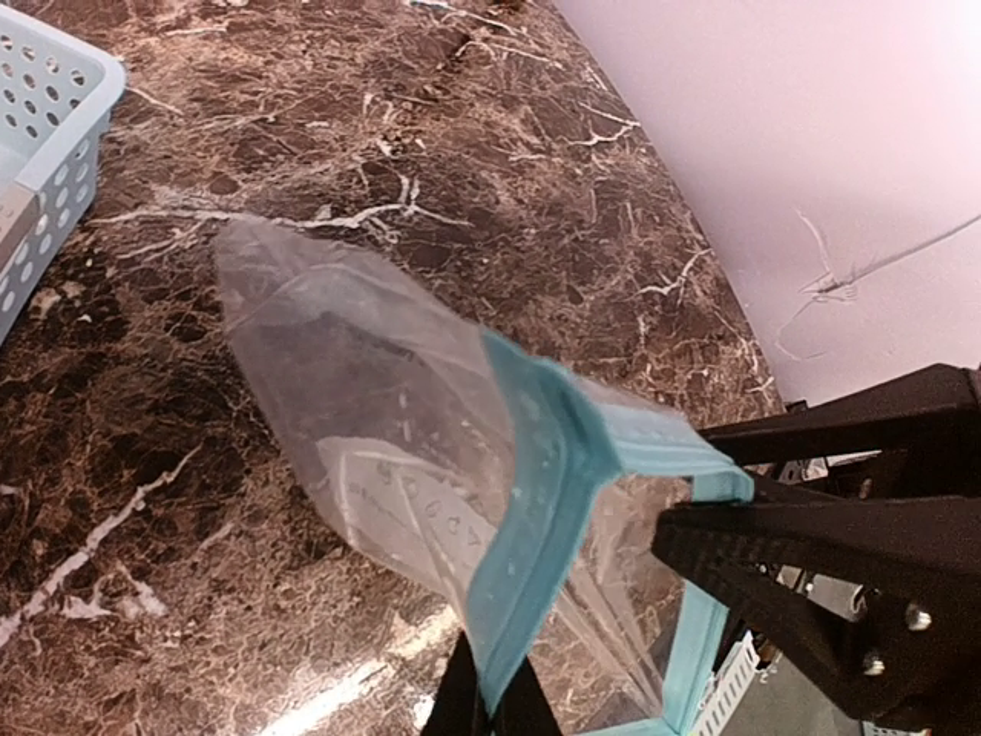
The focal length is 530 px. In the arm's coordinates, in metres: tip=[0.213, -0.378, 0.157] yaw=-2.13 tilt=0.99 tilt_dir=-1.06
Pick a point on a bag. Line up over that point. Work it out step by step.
Bag: pixel (359, 382)
Going straight down, the gripper lands at: (292, 608)
Error right in the image: about 0.018 m
Error up in the image: about 0.102 m
Image right, in the arm's axes = (cos(yaw), sin(yaw)) = (cos(-2.13), sin(-2.13)) = (-0.531, -0.848)
Image up, in the arm's axes = (-sin(yaw), cos(yaw)) = (0.848, -0.531)
Move = error right * image right + error up * image up = 0.018 * (-0.531, -0.848) + 0.102 * (0.848, -0.531) = (0.077, -0.069) m
Target = tip + move = (0.213, -0.378) + (0.077, -0.069) = (0.290, -0.447) m
Distance to move = sqrt(0.077^2 + (-0.069)^2) = 0.103 m
Lined up before the move (within 0.02 m)? 0.103 >= 0.02, so no
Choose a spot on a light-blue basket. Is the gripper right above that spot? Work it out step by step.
Light-blue basket: pixel (63, 85)
Going straight down, the gripper lands at: (292, 608)
Error right in the image: about -0.149 m
Error up in the image: about 0.177 m
Image right, in the arm's axes = (cos(yaw), sin(yaw)) = (cos(-2.13), sin(-2.13)) = (-0.531, -0.848)
Image up, in the arm's axes = (-sin(yaw), cos(yaw)) = (0.848, -0.531)
Move = error right * image right + error up * image up = -0.149 * (-0.531, -0.848) + 0.177 * (0.848, -0.531) = (0.229, 0.032) m
Target = tip + move = (0.213, -0.378) + (0.229, 0.032) = (0.442, -0.346) m
Distance to move = sqrt(0.229^2 + 0.032^2) = 0.231 m
Lined up (within 0.02 m)? 0.231 >= 0.02, so no
